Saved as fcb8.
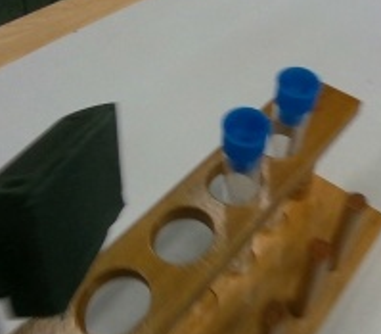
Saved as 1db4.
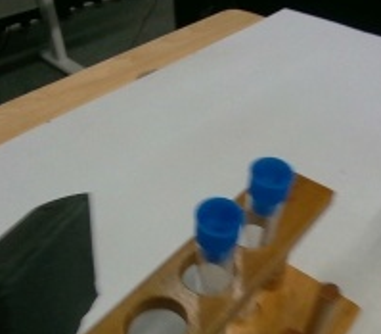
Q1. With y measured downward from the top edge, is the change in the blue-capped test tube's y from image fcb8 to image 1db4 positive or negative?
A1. positive

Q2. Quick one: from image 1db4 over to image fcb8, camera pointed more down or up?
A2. down

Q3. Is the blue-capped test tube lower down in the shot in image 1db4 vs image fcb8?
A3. yes

